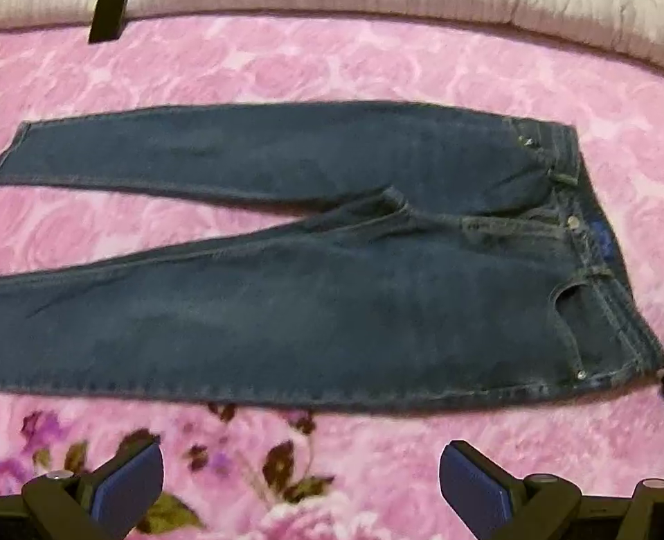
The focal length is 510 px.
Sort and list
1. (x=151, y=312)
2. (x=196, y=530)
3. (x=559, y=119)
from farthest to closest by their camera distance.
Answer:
(x=559, y=119)
(x=151, y=312)
(x=196, y=530)

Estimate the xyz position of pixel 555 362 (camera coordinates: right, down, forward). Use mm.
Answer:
(243, 93, 517)

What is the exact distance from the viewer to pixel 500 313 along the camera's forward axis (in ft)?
1.803

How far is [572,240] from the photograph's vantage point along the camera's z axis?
60.4 centimetres

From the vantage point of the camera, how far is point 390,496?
1.501 ft

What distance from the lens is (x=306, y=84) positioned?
31.84 inches

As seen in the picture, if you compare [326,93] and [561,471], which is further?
[326,93]

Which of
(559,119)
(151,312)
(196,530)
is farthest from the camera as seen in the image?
(559,119)

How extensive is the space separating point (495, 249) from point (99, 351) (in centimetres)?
47.1

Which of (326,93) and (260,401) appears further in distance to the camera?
(326,93)

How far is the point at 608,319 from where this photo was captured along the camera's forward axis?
1.774 ft

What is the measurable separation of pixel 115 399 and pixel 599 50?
1060 millimetres

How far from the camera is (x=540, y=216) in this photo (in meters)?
0.628

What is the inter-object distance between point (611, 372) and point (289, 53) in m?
0.715

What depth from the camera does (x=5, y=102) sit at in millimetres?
853

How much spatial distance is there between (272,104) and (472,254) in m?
0.391

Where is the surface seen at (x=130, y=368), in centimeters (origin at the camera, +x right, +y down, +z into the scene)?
(-21.7, 10.3, 52.2)

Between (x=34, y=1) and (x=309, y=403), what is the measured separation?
1.133m

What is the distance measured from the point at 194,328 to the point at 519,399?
0.355 metres

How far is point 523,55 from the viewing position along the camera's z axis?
2.859ft

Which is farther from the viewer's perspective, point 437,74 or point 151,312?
point 437,74

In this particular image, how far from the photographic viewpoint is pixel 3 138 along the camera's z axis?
2.578 ft

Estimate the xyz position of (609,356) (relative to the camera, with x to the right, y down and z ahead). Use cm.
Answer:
(31.3, 8.7, 51.5)
